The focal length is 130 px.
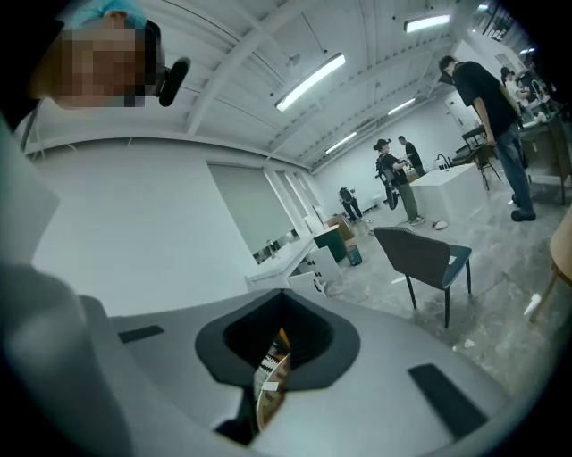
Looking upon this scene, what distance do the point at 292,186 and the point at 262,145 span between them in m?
1.47

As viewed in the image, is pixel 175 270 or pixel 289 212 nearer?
pixel 175 270

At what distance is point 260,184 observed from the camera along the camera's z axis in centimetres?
280.9

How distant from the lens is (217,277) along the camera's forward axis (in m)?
1.20

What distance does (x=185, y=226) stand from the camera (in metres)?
1.17

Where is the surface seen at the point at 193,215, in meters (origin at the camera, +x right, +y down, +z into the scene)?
(-0.974, -0.087, 1.279)

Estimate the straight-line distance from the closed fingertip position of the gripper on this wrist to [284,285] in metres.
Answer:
1.19

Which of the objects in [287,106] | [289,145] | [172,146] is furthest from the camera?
[289,145]

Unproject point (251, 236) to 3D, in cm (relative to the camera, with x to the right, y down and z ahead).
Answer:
(-51.3, 18.8, 202.3)

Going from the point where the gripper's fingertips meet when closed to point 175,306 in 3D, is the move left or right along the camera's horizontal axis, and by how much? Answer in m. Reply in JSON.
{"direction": "left", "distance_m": 0.867}

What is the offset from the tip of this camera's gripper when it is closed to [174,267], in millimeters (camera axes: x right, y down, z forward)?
(-941, 322, 837)

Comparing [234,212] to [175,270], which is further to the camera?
[234,212]

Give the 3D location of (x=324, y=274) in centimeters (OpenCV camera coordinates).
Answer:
(50.6, 65.0, 163.5)

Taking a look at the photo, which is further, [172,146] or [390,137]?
[390,137]

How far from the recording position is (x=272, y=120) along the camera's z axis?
7.192 ft

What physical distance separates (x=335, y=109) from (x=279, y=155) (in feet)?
6.01

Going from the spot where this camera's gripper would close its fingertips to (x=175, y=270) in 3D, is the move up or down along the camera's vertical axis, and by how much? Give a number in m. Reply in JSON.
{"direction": "down", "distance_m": 0.350}

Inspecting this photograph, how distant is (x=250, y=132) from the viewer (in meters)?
2.25

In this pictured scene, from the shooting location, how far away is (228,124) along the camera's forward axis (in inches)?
70.99

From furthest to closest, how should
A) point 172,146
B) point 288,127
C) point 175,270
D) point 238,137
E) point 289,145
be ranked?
point 289,145 → point 288,127 → point 238,137 → point 172,146 → point 175,270

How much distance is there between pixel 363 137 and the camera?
3828 millimetres

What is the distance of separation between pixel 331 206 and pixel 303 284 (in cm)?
423.8

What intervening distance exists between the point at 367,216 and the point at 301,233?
9.238 feet

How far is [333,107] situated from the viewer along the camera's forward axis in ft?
8.12

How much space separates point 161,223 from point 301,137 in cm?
357.9

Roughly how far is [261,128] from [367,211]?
4.32 meters

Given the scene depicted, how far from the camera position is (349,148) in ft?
13.76
